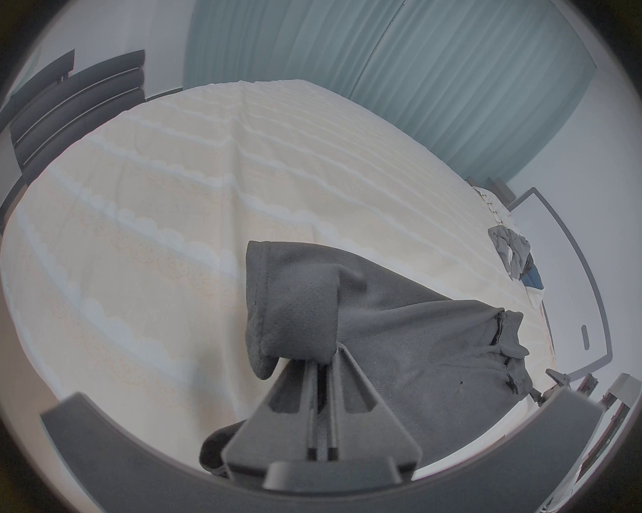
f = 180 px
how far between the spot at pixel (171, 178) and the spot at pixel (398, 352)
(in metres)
0.275

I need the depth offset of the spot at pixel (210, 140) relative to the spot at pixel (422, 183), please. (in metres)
-0.241

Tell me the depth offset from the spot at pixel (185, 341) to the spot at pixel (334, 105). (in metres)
0.498

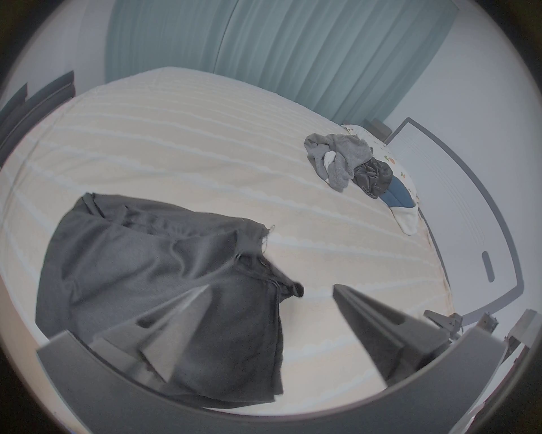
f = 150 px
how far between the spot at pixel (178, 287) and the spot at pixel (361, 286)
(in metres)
0.282

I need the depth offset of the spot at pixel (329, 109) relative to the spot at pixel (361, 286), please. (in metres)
0.945

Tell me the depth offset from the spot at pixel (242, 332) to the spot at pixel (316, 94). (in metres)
0.938

